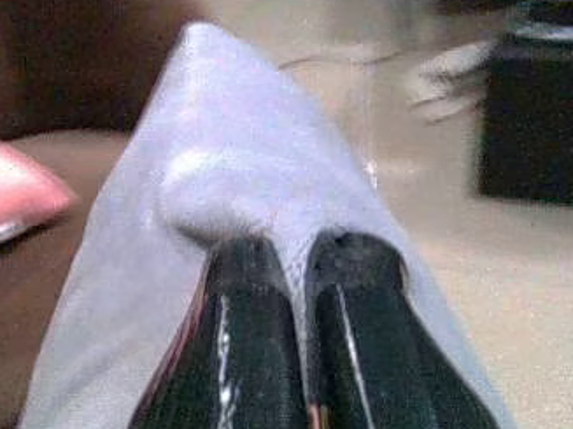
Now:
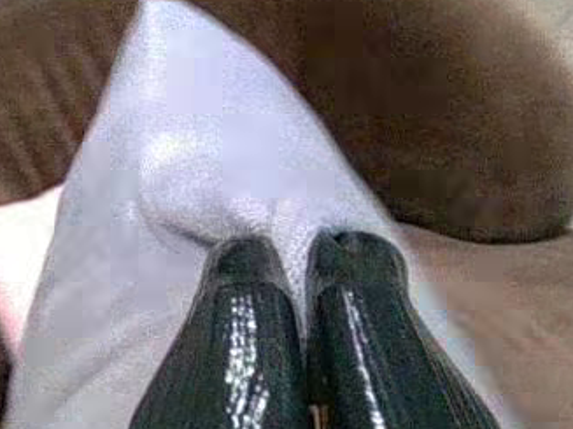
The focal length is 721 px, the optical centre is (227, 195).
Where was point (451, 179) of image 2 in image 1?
[133, 88]
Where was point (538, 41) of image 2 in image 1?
out of view
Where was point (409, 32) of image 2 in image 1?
out of view
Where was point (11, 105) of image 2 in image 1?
out of view
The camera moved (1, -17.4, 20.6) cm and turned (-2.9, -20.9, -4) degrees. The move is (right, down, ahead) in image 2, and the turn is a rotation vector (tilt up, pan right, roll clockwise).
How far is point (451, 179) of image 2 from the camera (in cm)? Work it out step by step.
Match in image 1: (133, 88)
Lens distortion: small
Corrected for the turn = (133, 88) rotated by (2.9, 20.9, 4) degrees = (409, 50)
Shift in y = 50 - 179 = -129 px
Pixels from centre = 50 - 195 = -145 px
Depth = (focal length · move down - pixels from centre · move ahead) / shift = (721 · (-17.4) - (-145) · 20.6) / (-129) = (-12545.4 - (-2987)) / (-129) = -9558.4 / (-129) = 74.1 cm
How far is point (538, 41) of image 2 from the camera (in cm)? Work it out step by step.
Match in image 1: out of view, so can't triangulate
Depth ≈ 67.7 cm
